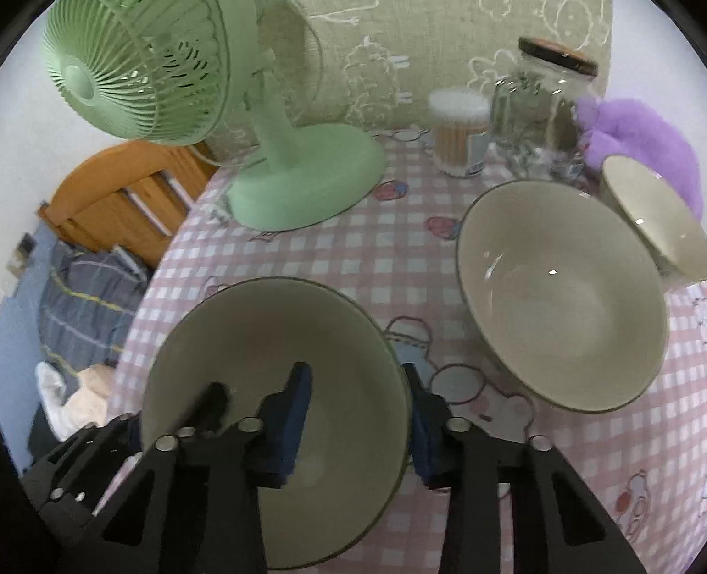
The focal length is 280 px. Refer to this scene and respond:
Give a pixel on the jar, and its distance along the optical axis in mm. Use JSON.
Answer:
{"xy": [534, 105], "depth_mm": 156}

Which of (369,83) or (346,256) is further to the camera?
(369,83)

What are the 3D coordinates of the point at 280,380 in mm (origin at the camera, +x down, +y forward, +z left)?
(49, 138, 38)

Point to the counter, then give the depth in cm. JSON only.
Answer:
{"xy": [346, 243], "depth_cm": 22.1}

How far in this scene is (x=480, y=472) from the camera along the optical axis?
55mm

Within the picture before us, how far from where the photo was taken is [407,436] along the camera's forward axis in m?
0.082

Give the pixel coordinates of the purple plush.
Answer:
[640, 137]

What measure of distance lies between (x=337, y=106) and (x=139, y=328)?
0.335 meters

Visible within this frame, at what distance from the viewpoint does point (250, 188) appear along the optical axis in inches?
10.26

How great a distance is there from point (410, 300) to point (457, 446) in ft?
0.402

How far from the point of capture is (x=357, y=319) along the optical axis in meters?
0.107

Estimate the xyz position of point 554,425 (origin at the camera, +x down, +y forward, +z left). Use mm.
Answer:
(80, 121, -120)

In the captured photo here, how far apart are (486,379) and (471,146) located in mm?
188

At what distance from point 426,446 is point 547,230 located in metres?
0.134

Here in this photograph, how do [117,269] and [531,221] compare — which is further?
[117,269]

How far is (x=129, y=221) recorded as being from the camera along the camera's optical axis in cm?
53.6

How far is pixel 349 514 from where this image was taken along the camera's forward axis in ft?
0.262

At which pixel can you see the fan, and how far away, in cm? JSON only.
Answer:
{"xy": [305, 179], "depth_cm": 24.6}

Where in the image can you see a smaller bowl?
[658,224]

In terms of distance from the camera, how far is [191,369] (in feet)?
0.409

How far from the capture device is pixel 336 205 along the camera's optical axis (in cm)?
23.9

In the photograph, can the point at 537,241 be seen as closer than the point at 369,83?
Yes

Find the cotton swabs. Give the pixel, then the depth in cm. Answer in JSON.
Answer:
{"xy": [459, 133], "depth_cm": 20.0}
